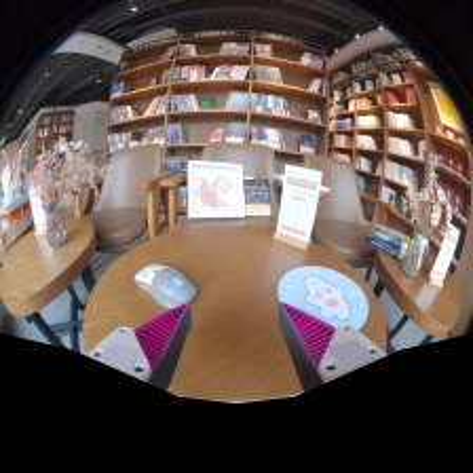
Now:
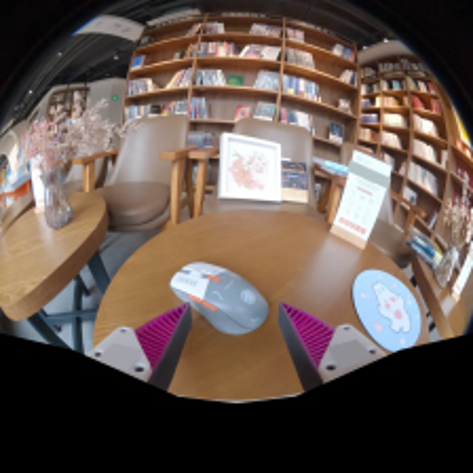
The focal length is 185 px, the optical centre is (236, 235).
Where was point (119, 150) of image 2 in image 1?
[103, 181]
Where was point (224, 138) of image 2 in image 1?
[190, 165]
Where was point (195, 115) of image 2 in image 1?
[172, 140]
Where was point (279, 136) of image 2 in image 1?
[242, 156]
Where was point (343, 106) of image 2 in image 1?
[312, 117]
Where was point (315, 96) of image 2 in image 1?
[283, 110]
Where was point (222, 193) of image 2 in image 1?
[191, 214]
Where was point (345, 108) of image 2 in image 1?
[314, 118]
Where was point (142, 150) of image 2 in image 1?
[123, 179]
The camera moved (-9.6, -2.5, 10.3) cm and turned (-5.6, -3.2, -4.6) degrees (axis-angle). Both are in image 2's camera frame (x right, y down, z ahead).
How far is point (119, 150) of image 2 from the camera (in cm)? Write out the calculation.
In image 1: (103, 181)
Lens distortion: too large to triangulate
Depth by eye: about 88.3 cm
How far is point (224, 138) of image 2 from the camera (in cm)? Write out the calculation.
In image 1: (190, 165)
Lens distortion: too large to triangulate
Depth by eye: about 69.6 cm
